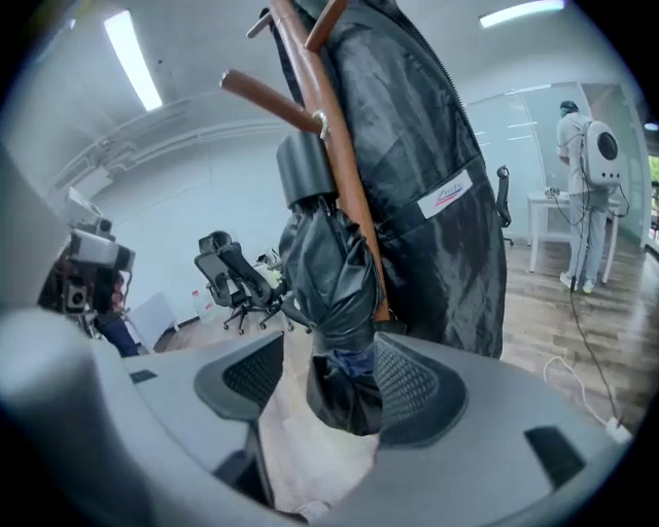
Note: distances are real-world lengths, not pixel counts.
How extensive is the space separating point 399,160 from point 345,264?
0.09 metres

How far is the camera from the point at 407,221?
11.0 cm

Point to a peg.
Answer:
(270, 99)

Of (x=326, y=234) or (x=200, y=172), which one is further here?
(x=200, y=172)

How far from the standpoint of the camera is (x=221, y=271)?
1.58 m

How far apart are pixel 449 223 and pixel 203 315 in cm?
332.3

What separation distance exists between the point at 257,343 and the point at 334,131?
0.567 ft

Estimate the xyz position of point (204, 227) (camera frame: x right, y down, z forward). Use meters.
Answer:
(-2.164, -0.563, 2.240)

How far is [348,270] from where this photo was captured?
0.362 ft

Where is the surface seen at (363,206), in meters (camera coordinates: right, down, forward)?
(0.031, -0.049, 0.136)

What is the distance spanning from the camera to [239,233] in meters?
2.56

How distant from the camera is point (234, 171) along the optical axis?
90.63 inches

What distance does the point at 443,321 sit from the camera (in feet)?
0.42

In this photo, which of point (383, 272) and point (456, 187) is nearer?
point (456, 187)

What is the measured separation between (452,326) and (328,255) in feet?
0.47

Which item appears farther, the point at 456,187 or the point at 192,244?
the point at 192,244

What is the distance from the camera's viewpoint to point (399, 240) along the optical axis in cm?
12.4

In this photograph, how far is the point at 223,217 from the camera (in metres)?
2.39
